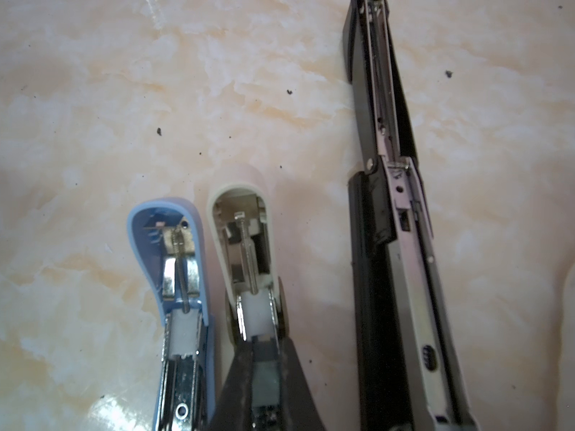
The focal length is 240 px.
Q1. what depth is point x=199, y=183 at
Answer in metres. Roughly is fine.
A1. 0.15 m

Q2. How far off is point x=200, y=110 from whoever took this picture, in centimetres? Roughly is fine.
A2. 17 cm

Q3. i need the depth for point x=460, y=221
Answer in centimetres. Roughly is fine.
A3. 16 cm

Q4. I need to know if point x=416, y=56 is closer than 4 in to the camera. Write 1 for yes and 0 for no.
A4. 0

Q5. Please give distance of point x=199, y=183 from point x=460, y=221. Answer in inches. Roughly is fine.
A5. 6 in

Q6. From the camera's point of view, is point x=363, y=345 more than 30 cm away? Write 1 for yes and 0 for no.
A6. 0

